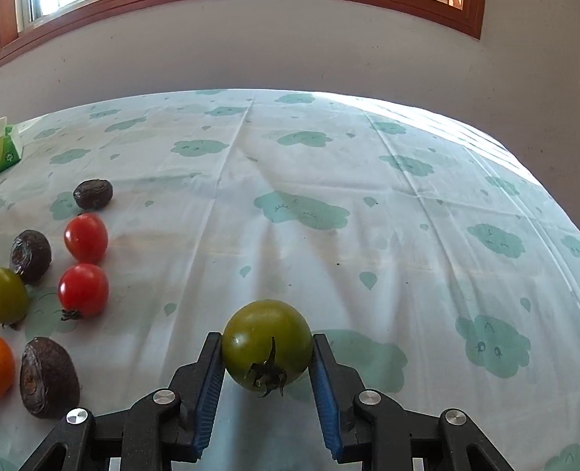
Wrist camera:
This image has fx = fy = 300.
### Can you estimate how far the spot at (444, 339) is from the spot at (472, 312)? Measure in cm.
3.6 centimetres

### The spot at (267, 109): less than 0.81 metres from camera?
yes

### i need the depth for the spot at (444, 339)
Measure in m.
0.147 metres

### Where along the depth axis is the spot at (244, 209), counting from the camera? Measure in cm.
22.0 centimetres

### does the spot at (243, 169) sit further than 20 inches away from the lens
no

